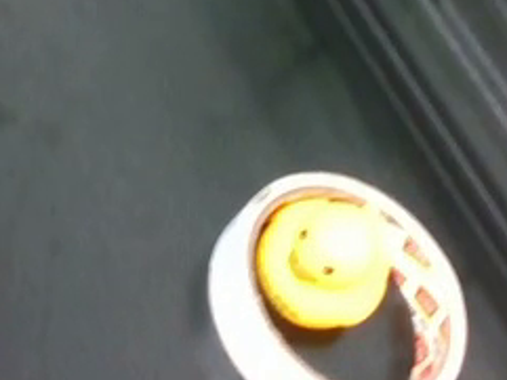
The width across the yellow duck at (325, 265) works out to 4.8 centimeters.
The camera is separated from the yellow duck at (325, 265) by 43.6 centimeters.
